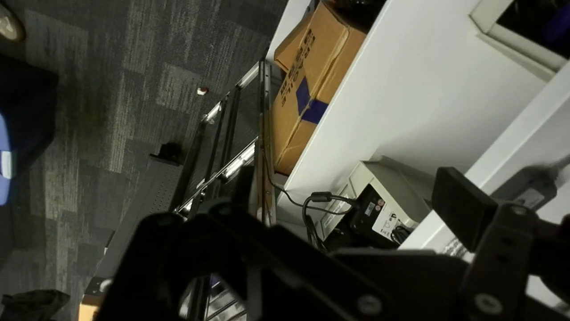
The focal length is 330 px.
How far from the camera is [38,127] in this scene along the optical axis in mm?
1499

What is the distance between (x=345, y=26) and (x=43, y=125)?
1.600 m

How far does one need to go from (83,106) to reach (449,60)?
176.0 cm

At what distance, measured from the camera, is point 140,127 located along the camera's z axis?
176.4 centimetres

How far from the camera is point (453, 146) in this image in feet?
1.864

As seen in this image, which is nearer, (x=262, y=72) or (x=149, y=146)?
(x=262, y=72)

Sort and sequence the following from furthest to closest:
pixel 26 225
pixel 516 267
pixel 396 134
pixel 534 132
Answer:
pixel 26 225, pixel 396 134, pixel 534 132, pixel 516 267

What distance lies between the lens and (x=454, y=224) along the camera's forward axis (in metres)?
0.142

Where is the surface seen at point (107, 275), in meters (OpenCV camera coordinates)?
(-0.605, 0.384, 1.105)

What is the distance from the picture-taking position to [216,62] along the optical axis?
5.208 ft

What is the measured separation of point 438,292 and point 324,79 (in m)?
0.580

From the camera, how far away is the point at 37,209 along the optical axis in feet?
6.752

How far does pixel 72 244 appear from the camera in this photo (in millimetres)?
2244

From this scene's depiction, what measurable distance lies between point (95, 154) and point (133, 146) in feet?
0.739

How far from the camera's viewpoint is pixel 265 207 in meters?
0.629

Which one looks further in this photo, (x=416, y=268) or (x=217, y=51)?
(x=217, y=51)

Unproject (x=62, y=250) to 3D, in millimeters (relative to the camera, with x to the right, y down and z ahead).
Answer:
(-1555, 617, 2275)

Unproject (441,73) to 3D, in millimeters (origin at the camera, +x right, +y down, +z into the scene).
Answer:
(237, -135, 499)

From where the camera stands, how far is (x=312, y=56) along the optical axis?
73.2 cm

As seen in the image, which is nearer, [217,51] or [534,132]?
[534,132]

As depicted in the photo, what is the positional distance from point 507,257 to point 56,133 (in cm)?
212.5

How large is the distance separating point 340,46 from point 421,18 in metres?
0.164

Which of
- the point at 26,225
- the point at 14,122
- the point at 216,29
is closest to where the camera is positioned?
the point at 14,122
